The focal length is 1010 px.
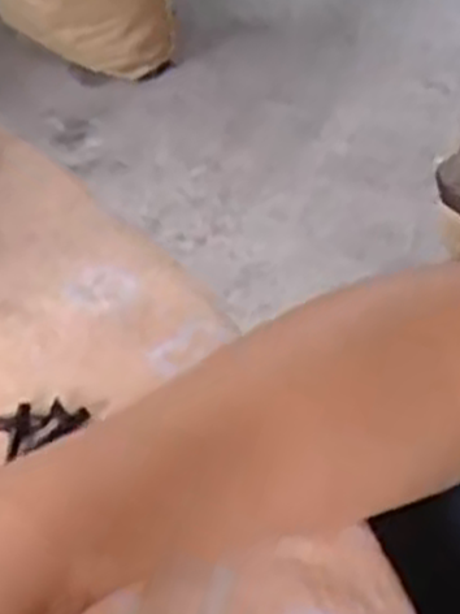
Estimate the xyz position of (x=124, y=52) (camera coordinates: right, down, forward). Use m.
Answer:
(-0.153, -0.374, 1.509)

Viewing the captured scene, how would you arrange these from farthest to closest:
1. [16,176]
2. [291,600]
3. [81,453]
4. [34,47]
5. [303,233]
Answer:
1. [34,47]
2. [303,233]
3. [16,176]
4. [291,600]
5. [81,453]

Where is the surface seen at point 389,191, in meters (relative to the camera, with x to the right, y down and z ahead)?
(0.251, -0.182, 1.571)

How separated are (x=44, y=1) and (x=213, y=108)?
0.27m

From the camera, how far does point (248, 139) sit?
1.49 metres

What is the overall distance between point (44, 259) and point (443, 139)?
1.22 m

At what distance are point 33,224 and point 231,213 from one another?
3.477 feet

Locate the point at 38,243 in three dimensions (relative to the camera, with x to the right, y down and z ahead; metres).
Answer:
(-0.077, -0.026, 0.420)

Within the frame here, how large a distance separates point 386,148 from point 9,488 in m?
1.34

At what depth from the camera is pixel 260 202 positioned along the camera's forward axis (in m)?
1.49

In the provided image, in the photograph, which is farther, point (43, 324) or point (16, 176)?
point (16, 176)

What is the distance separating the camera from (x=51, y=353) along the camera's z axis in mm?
374

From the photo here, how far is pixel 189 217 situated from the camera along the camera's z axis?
1.46 m

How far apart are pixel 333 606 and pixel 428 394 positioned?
7.2cm

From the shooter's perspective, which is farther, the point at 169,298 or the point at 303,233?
the point at 303,233

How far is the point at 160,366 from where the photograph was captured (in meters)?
0.37

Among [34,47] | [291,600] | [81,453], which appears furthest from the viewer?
[34,47]

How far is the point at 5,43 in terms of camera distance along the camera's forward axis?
156.3 centimetres

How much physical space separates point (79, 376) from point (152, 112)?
3.991 ft

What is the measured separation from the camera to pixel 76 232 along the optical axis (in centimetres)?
42.5

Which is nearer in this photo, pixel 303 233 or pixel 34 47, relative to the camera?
pixel 303 233

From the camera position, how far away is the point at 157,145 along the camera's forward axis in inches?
57.58

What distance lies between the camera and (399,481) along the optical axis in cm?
32.7
